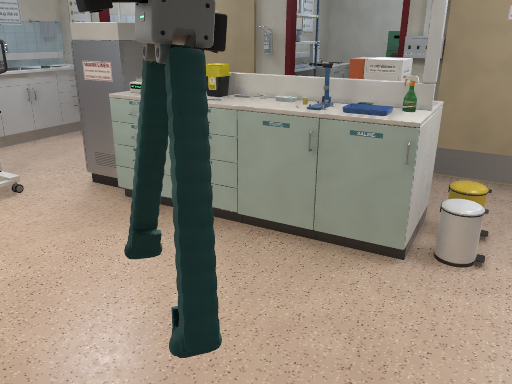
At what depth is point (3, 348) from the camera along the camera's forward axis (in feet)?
6.665

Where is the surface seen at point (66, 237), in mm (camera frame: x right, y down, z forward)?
(-1334, 320, 3136)

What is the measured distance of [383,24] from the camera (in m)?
7.596

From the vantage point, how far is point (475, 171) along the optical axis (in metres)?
4.361

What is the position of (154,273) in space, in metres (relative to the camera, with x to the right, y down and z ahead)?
(-0.609, 0.489, 2.675)

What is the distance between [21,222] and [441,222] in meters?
2.997

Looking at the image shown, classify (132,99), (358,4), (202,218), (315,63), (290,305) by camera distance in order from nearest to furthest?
(202,218), (290,305), (132,99), (315,63), (358,4)

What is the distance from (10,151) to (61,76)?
130.7 centimetres

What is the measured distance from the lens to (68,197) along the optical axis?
3.896m

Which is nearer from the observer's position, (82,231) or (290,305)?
(290,305)

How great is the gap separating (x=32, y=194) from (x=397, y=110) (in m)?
3.144

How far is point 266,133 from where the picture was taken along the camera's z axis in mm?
2987

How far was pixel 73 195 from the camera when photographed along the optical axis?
3944 millimetres

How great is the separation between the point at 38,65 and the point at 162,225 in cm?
435.6

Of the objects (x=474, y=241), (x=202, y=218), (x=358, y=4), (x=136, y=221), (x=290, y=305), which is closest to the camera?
(x=202, y=218)

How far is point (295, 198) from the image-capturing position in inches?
119.07

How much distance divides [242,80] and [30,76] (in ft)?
11.689

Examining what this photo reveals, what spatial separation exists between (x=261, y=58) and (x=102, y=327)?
12.494ft

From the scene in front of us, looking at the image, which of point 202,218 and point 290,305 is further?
point 290,305

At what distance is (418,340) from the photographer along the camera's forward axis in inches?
82.92

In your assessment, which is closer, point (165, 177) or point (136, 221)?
point (136, 221)

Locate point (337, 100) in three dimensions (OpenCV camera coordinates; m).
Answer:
(0.577, -0.647, 3.153)

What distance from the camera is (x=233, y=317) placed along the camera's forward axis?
2.266 metres
